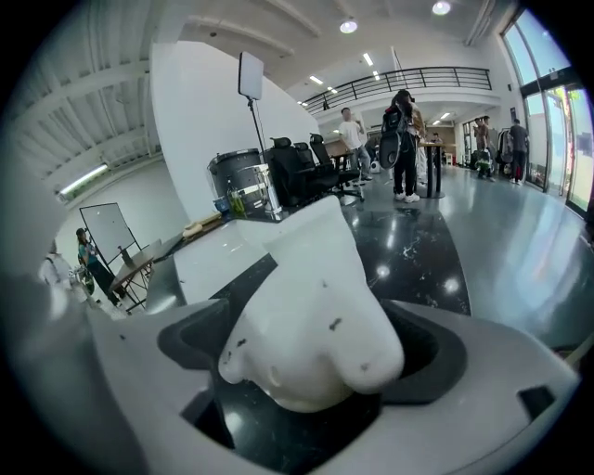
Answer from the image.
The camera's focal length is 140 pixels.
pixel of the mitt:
Mitt not visible.
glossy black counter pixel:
(419, 250)
